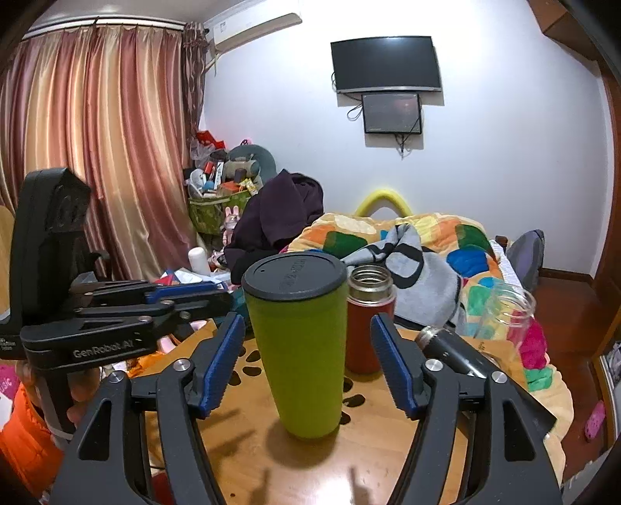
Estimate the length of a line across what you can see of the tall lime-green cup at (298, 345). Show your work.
Physical span ≈ 5.7 cm
Edges: (257, 345), (345, 345)
Span in pixels = 345 - 257 = 88 px
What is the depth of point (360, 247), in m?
0.857
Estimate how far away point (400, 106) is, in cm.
127.4
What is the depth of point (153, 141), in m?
1.455
